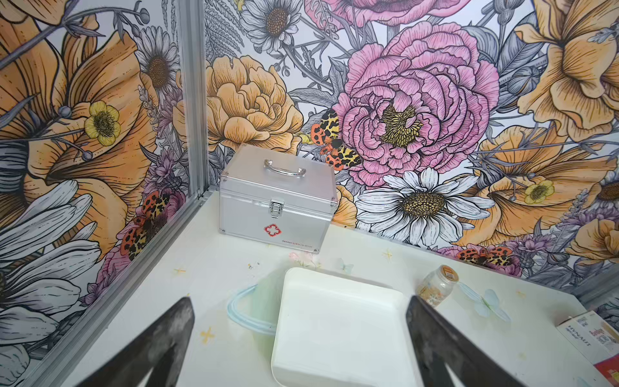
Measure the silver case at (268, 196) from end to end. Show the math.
Actual size ~ 24.9 cm
Edge pixels: (219, 185), (334, 211)
Size in pixels = sqrt((334 - 219)**2 + (211 - 185)**2) = 118 px
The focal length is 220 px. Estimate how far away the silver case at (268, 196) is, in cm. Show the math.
Distance = focal length * actual size / size in pixels = 220 * 24.9 / 118 = 46.4 cm
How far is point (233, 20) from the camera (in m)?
0.454
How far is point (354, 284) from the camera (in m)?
0.470
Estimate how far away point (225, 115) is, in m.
0.567
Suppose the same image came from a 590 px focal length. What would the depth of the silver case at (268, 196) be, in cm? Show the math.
Distance = focal length * actual size / size in pixels = 590 * 24.9 / 118 = 124.5 cm
